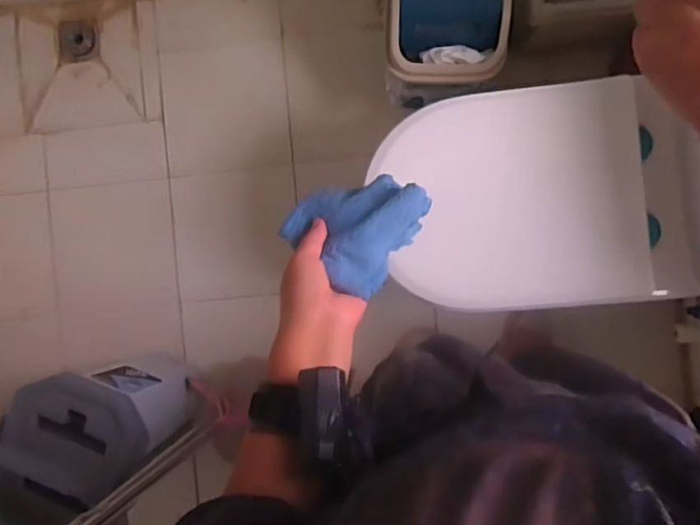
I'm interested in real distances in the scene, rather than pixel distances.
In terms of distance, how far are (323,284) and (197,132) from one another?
3.442 feet

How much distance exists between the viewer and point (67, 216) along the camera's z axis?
1.41 metres

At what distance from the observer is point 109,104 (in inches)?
55.09

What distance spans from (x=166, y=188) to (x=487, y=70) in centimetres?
78.1

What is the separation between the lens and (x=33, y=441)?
975 mm

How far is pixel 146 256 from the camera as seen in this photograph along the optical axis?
1394 millimetres

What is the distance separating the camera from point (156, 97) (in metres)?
1.41

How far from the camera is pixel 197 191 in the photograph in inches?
55.51

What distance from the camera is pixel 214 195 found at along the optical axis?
55.58 inches

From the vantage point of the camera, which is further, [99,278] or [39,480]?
[99,278]

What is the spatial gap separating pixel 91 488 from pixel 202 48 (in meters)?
1.01

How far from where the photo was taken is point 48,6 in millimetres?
1410

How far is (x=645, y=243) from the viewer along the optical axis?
2.958 ft

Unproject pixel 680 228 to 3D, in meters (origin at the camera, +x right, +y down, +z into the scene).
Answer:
(0.527, -0.054, 0.937)

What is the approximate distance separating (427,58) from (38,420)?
3.011ft

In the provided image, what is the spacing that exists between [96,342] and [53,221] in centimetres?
31.2

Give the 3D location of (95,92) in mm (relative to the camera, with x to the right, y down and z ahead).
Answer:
(-606, -406, 1404)

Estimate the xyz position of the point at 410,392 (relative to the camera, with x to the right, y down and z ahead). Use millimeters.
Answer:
(62, 133, 603)

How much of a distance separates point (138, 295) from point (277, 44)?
682 millimetres

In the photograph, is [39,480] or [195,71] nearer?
[39,480]

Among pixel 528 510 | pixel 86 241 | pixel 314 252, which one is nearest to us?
pixel 528 510

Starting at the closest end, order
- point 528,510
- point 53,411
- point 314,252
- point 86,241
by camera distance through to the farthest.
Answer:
point 528,510 < point 314,252 < point 53,411 < point 86,241

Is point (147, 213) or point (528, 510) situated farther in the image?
point (147, 213)
